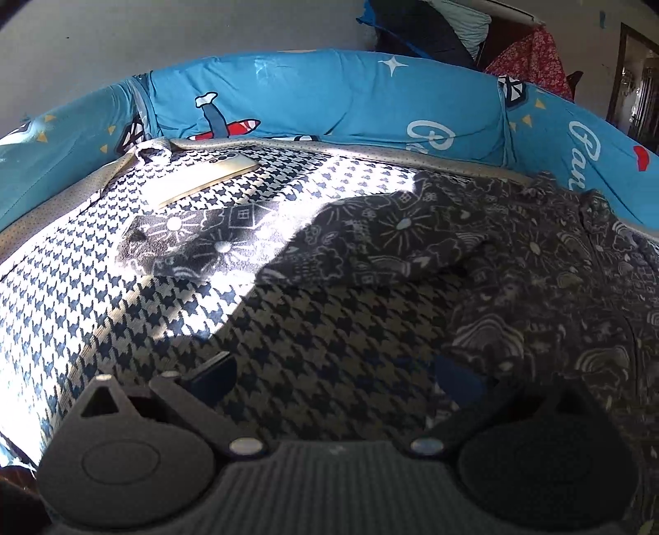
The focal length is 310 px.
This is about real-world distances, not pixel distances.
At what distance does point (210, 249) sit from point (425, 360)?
0.670 feet

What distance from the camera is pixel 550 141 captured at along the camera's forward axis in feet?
1.255

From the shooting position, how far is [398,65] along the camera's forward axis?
15.46 inches

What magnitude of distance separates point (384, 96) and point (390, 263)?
1.046ft

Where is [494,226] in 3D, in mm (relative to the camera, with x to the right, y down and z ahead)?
(163, -60, 284)

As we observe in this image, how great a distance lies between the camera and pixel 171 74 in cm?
43.3

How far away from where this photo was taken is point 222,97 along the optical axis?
45.2 centimetres

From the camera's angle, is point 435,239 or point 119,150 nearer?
point 435,239

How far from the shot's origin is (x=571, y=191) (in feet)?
1.275

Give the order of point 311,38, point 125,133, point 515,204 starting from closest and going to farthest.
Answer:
point 515,204 → point 125,133 → point 311,38

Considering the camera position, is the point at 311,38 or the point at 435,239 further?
the point at 311,38

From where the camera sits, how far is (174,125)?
0.490 meters

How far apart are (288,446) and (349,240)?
0.231 meters

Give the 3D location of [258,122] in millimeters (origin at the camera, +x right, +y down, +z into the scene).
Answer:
(-135, -281, 468)

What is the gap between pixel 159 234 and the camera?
0.915ft

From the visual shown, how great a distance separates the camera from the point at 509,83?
1.202 ft

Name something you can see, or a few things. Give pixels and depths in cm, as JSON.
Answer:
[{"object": "checked bed cover", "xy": [103, 296], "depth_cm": 22.0}, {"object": "houndstooth-patterned cushion", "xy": [330, 329], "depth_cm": 22.2}]

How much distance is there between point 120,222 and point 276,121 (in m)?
0.306
